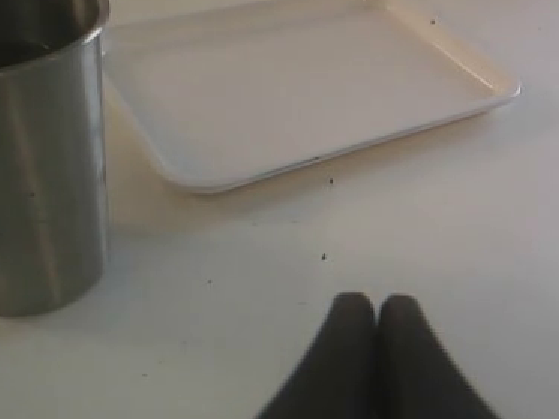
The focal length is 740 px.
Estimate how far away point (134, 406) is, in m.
0.278
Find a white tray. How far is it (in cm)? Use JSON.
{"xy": [245, 93], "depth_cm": 46.1}
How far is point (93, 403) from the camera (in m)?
0.277
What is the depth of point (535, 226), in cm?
38.3
